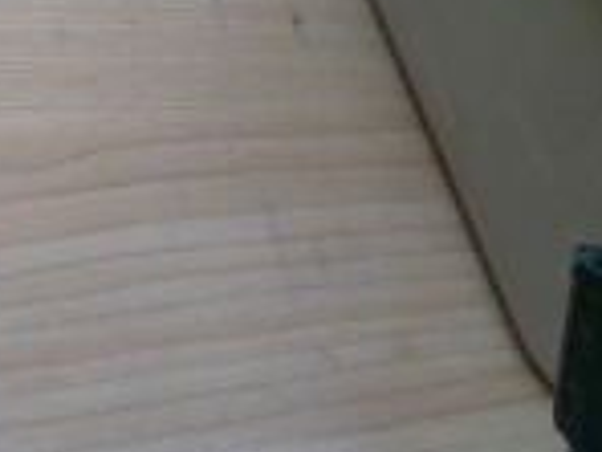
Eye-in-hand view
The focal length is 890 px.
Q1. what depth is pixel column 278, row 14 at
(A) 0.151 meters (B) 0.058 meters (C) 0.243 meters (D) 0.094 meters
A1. (C) 0.243 meters

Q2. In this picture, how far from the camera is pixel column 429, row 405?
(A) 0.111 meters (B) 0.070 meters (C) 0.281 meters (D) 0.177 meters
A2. (D) 0.177 meters

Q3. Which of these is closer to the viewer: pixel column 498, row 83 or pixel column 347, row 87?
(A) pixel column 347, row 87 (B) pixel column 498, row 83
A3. (B) pixel column 498, row 83

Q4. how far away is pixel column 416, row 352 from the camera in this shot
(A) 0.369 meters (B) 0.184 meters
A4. (B) 0.184 meters

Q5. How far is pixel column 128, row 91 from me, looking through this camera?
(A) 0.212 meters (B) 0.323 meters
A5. (A) 0.212 meters

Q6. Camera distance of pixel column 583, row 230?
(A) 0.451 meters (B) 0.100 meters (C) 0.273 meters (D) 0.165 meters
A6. (D) 0.165 meters

